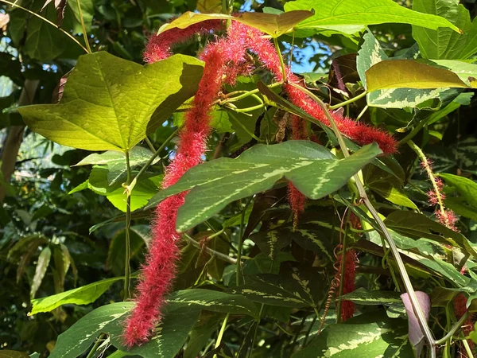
Determine the distance from the green leaf located at column 262, row 176 to the drooping red tassel located at column 176, row 169. Tell me briefly.
Just about 118mm.
If I'm looking through this camera, how far away is the yellow-green leaf located at column 115, row 101? Tell me briefly.
Roughly 740mm from the viewpoint.
Is it the case that pixel column 176, row 61 is closer to the camera than the green leaf located at column 262, row 176? Answer yes or no.
No.
I'd like to know the distance between the green stem located at column 128, row 235 and the yellow-green leaf located at column 115, row 101. Tell me briefly.
Around 130mm.
Report the point-to-point distance between pixel column 176, row 61 and pixel column 240, row 180. Tell me briefly.
Looks like 166mm.
Please report the distance between the lens and the green stem located at column 128, row 235. Tell me briefly.
Its depth is about 761mm.
Of pixel column 240, row 180 and the drooping red tassel located at column 176, row 169, which one is farther from the camera? Tell me briefly.
The drooping red tassel located at column 176, row 169 is deeper.
the depth at pixel column 416, row 225? Tell me briefly.
Close to 776mm.
